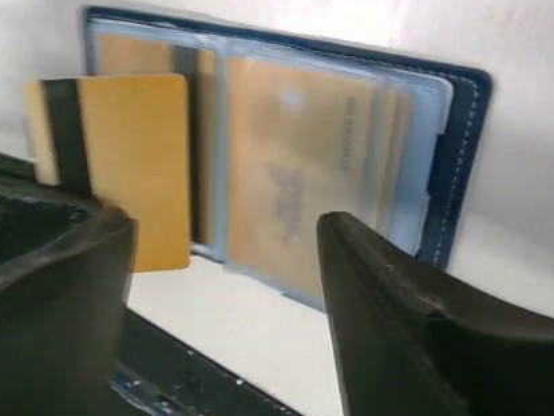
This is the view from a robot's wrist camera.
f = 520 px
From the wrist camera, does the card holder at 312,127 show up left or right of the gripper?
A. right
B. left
A
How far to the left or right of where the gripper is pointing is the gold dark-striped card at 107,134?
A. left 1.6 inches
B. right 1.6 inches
A
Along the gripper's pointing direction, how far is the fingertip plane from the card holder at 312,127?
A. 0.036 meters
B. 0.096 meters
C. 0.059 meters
A
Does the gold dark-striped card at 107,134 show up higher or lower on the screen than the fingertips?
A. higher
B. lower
A
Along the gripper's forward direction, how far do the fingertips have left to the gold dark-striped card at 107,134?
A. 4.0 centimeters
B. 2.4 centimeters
A
